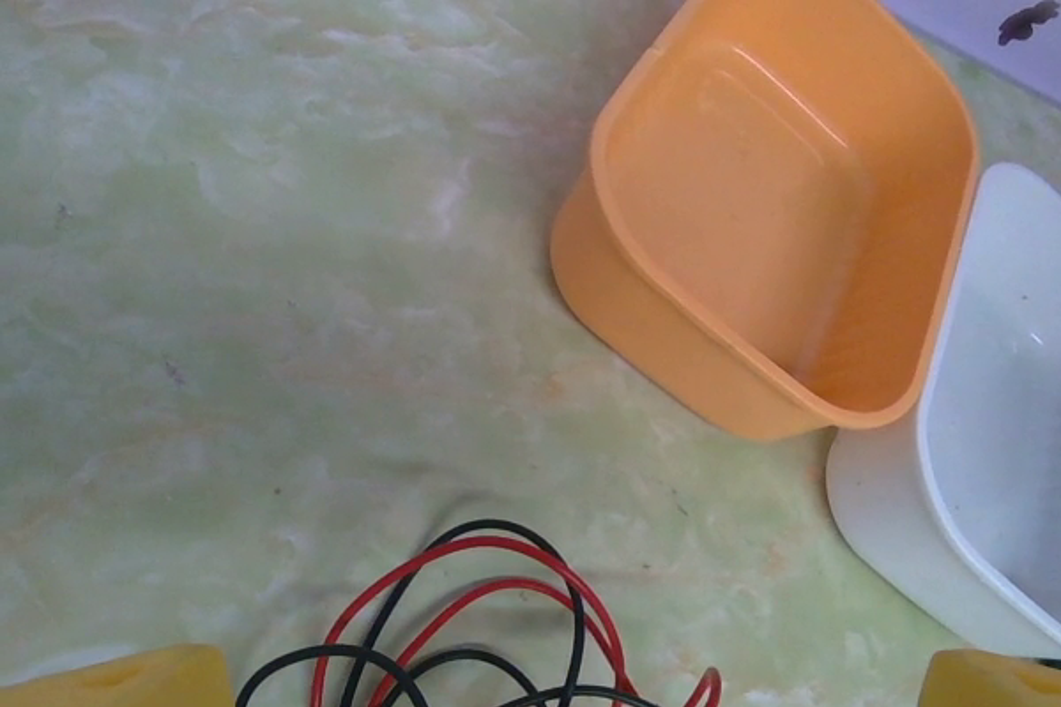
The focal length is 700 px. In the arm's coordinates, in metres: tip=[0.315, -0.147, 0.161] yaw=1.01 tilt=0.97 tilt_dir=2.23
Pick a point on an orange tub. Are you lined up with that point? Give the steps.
Orange tub: pixel (778, 195)
Spot straight below the gripper: (387, 669)
Gap right in the image: about 0.185 m
Gap up in the image: about 0.245 m
Image right, in the arm's axes = (cos(yaw), sin(yaw)) = (cos(1.01), sin(1.01)) = (0.532, 0.847)
Image up, in the arm's axes = (-sin(yaw), cos(yaw)) = (-0.847, 0.532)
Move = gap right * image right + gap up * image up = 0.185 * (0.532, 0.847) + 0.245 * (-0.847, 0.532) = (-0.109, 0.287) m
Goal = tip + move = (0.315, -0.147) + (-0.109, 0.287) = (0.206, 0.140) m
Distance to move = sqrt((-0.109)^2 + 0.287^2) = 0.307 m
Lined up (within 0.02 m)? 0.307 >= 0.02, so no
